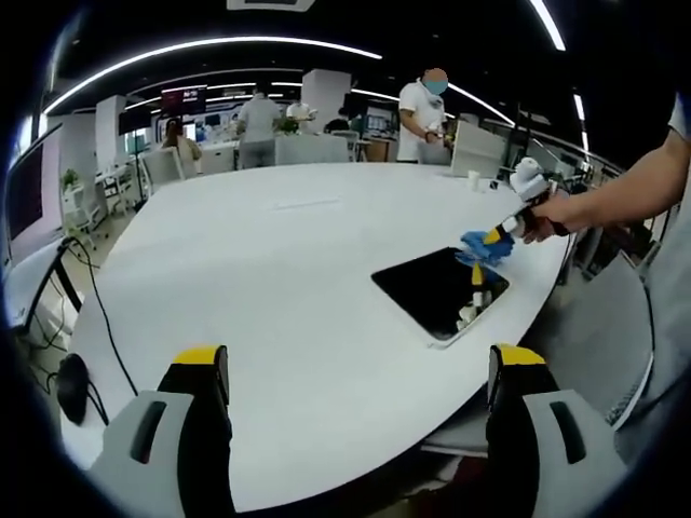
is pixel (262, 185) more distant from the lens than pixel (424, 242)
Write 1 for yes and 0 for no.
1
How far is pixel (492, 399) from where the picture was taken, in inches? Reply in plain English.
I'd estimate 2.8 in.
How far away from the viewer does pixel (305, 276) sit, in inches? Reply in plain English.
Maybe 15.1 in.
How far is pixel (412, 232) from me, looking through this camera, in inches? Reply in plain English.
About 22.5 in from the camera.
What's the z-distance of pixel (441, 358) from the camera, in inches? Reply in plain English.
9.9 in or so.
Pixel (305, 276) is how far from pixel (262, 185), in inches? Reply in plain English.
About 26.2 in, straight-line.
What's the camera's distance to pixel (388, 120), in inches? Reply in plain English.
About 182.0 in.
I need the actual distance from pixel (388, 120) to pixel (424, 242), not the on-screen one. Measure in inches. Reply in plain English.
Approximately 206.2 in.
